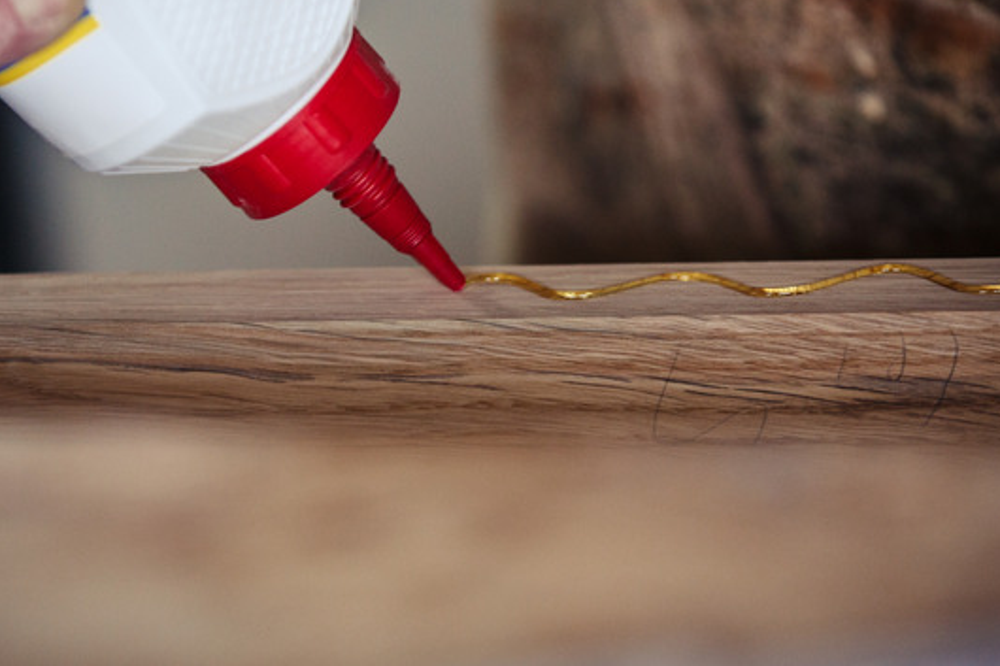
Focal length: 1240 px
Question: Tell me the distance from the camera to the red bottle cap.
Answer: Approximately 261 mm

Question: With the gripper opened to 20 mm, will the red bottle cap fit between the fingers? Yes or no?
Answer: No

